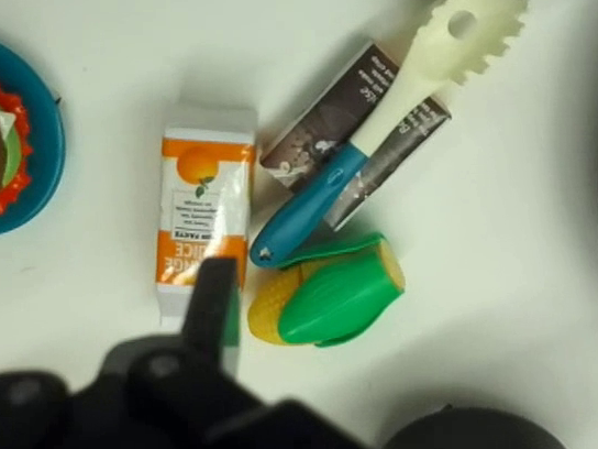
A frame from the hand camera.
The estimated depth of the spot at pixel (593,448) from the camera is 17.2 in.
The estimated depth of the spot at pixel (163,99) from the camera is 14.6 in.
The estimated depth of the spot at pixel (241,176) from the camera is 13.2 in.
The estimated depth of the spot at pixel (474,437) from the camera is 15.1 in.
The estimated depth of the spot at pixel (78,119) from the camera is 14.8 in.
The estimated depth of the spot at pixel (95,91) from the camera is 14.6 in.
